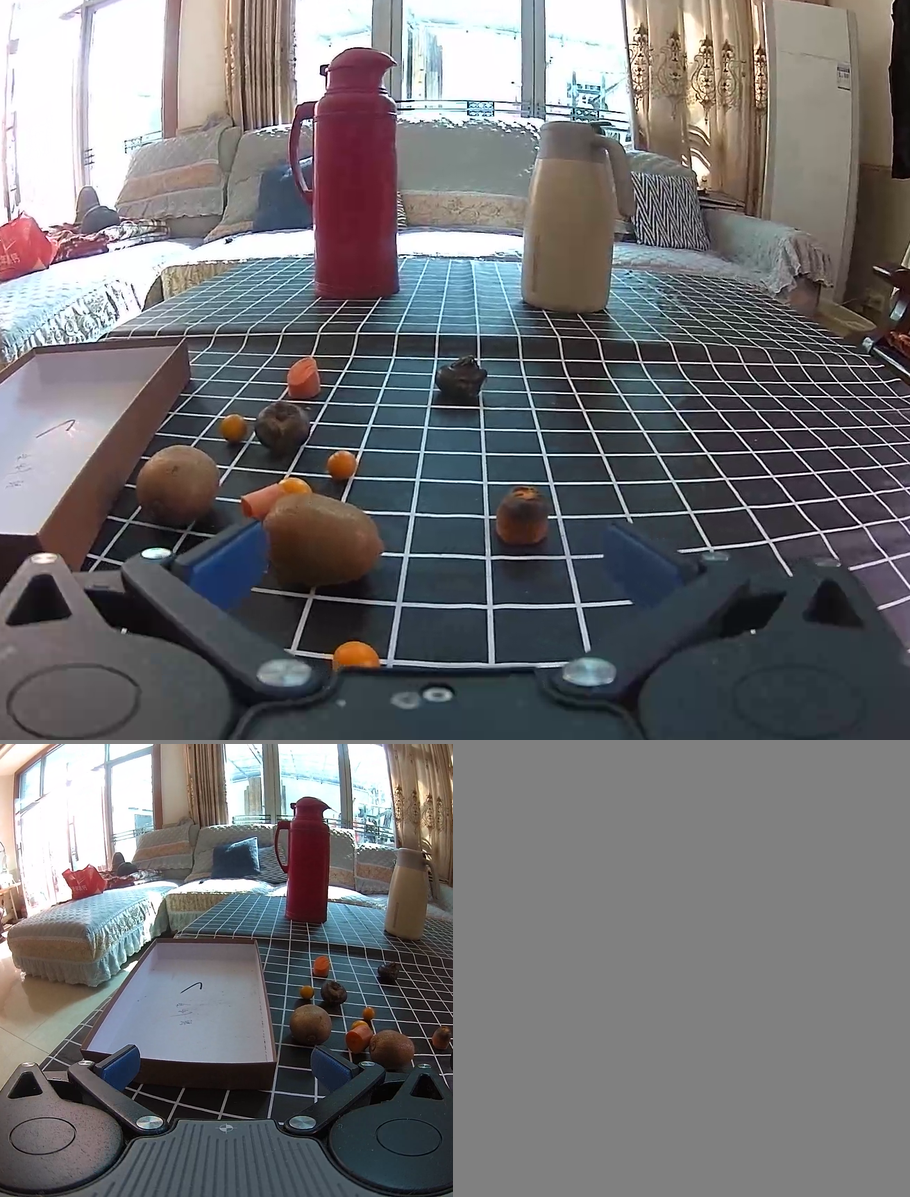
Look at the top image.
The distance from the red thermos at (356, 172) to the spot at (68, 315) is 41.2 inches.
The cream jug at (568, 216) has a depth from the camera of 24.7 inches.
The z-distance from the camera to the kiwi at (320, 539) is 8.9 inches.
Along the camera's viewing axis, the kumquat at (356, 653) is 7.2 inches out.
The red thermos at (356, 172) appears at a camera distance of 26.2 inches.
